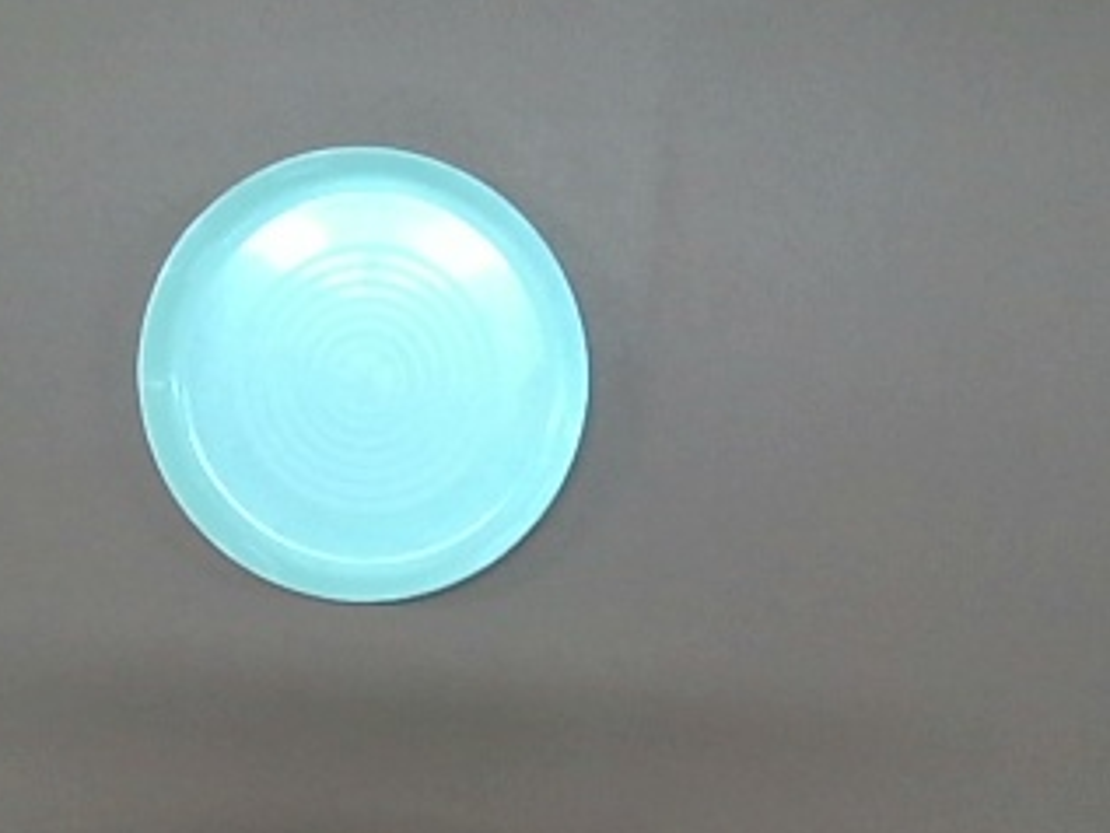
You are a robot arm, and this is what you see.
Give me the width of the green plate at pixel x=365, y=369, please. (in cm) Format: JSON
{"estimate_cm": 18.9}

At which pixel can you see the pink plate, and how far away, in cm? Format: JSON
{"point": null, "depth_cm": null}

